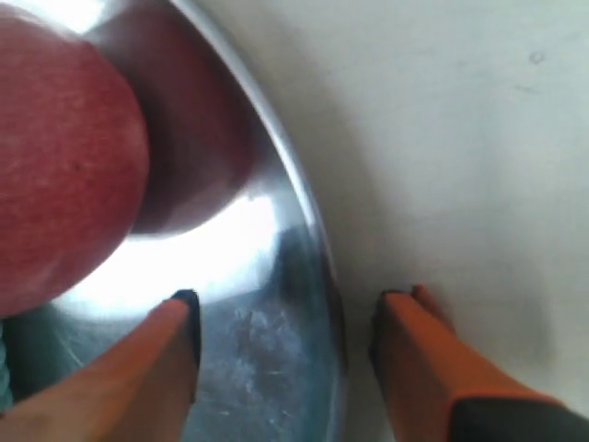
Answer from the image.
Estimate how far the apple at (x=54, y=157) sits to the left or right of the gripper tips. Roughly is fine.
Left 5 centimeters
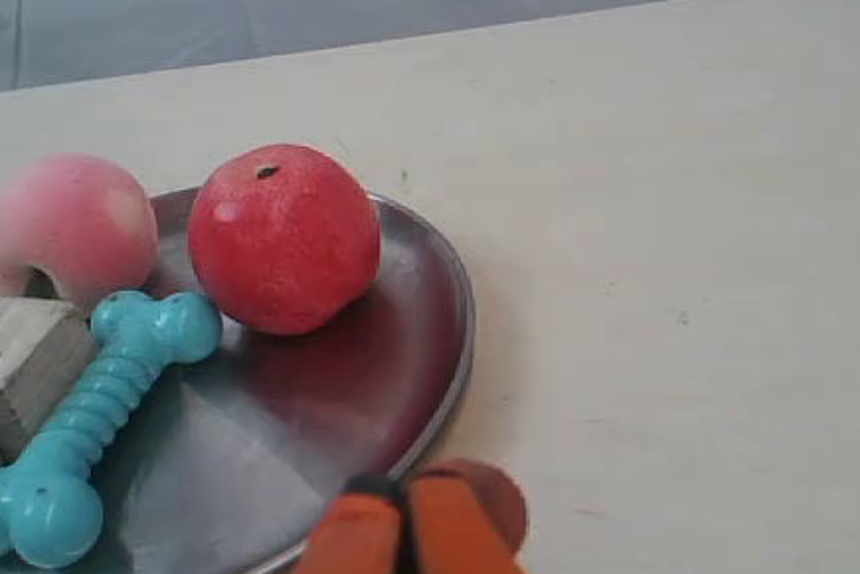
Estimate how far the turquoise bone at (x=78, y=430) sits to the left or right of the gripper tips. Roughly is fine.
Left 12 centimeters
